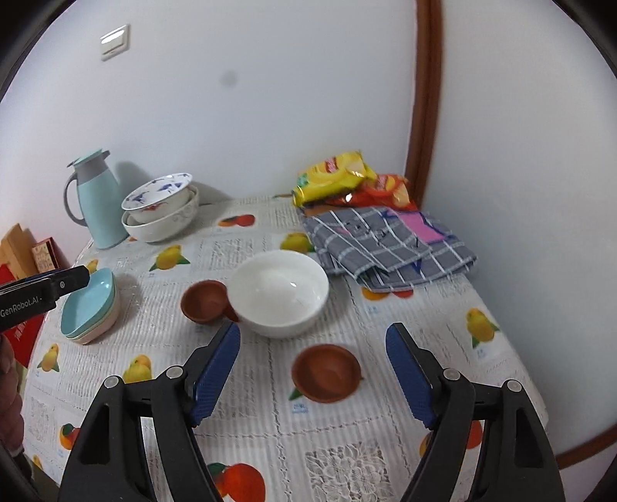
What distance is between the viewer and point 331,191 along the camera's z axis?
487mm

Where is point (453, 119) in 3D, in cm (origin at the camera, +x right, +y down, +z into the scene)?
(35.1, -36.0, 43.8)

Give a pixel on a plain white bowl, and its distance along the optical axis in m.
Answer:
(279, 291), 0.334 m

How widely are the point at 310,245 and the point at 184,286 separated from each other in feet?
0.766

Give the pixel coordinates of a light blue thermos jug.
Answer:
(98, 198)

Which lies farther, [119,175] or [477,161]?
[119,175]

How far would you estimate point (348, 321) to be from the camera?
12.29 inches

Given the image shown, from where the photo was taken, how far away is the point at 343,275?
1.228ft

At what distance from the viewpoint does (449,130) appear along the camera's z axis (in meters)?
0.467

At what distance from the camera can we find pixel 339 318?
316 millimetres

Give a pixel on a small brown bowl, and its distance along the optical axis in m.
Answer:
(204, 301), 0.317 m

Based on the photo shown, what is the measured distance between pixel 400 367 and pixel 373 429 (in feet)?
0.569

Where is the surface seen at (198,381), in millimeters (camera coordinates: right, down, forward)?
(-39, 40, 66)

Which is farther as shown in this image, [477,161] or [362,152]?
[362,152]

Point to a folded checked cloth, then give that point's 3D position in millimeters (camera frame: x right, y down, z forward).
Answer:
[390, 245], at (132, -32, 393)

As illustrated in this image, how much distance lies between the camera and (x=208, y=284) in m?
0.320

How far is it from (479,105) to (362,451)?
0.645 meters

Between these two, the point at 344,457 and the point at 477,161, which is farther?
the point at 477,161

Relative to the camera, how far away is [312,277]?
1.023 ft

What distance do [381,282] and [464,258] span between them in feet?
0.531

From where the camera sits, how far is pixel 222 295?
0.316m
